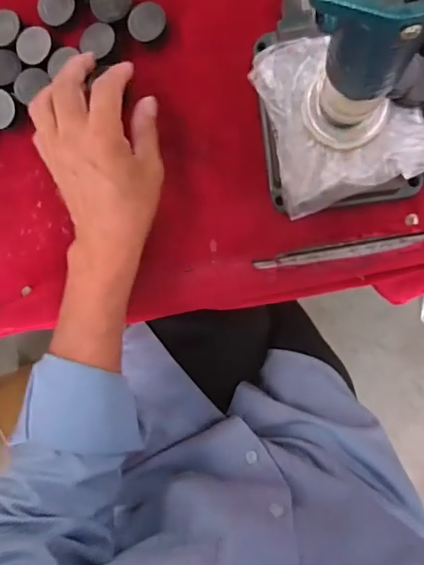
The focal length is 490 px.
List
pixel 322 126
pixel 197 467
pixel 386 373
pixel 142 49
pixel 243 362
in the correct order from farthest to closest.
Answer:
pixel 386 373
pixel 243 362
pixel 197 467
pixel 142 49
pixel 322 126

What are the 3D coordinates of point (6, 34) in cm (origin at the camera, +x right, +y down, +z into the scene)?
(-18.1, -21.8, 41.6)

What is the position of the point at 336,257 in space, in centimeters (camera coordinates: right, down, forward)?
(9.9, -2.0, 39.6)

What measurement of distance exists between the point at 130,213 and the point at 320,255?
15.5cm

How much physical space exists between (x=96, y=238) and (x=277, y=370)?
26.8 centimetres

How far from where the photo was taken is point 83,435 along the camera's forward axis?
14.26 inches

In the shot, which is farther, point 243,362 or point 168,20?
point 243,362

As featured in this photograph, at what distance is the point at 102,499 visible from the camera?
14.81 inches

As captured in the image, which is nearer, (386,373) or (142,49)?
(142,49)

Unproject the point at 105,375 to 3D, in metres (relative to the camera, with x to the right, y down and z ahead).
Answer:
(-0.084, 0.073, 0.389)

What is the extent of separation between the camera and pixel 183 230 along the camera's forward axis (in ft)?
1.337

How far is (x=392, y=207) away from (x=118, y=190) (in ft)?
0.698

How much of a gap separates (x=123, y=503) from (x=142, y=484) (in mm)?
24

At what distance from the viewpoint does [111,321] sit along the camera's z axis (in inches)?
14.63

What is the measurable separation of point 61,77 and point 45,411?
0.252m

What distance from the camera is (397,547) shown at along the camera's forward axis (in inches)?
14.30

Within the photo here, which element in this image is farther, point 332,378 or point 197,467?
point 332,378

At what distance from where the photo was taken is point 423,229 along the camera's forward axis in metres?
0.377

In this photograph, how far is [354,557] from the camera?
35.6 cm

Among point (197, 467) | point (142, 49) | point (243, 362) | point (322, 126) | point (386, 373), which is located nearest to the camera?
point (322, 126)

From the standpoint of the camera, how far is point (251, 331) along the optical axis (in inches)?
21.14

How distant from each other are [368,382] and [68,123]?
2.948ft

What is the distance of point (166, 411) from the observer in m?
0.490
